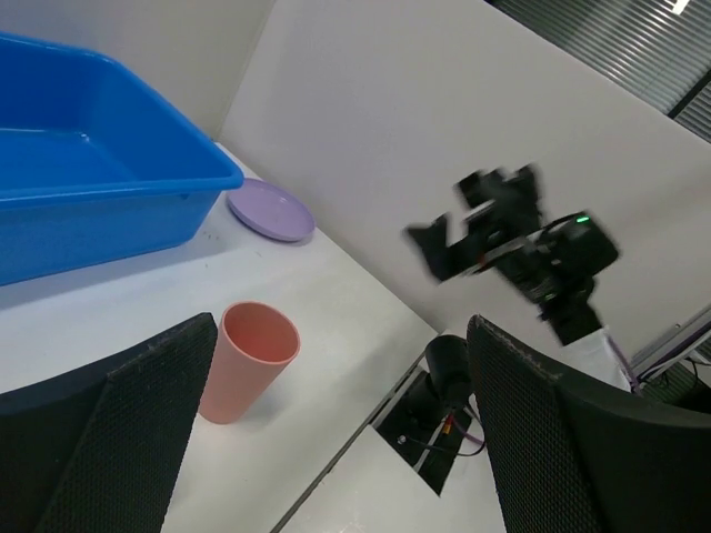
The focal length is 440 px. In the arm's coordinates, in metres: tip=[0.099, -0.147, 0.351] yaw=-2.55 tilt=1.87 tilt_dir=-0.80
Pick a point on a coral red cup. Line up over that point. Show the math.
Coral red cup: at (247, 361)
Going straight down, the gripper lands: below the image
Offset right in the image ≈ 0.011 m
Offset up in the image ≈ 0.195 m
Image right, in the arm's axes = (cos(yaw), sin(yaw)) = (cos(-2.55), sin(-2.55)) = (-0.830, -0.558)
Image up, in the arm's axes = (-sin(yaw), cos(yaw)) = (0.558, -0.830)
Move = offset right × image right + offset up × image up = 0.011 × (-0.830, -0.558) + 0.195 × (0.558, -0.830) = (0.100, -0.168) m
Target = tip + move = (0.099, -0.147) + (0.100, -0.168) = (0.199, -0.315) m
Length of the move = √(0.100² + (-0.168)²) = 0.196 m
Lined up already (within 0.02 m)? 0.196 ≥ 0.02, so no
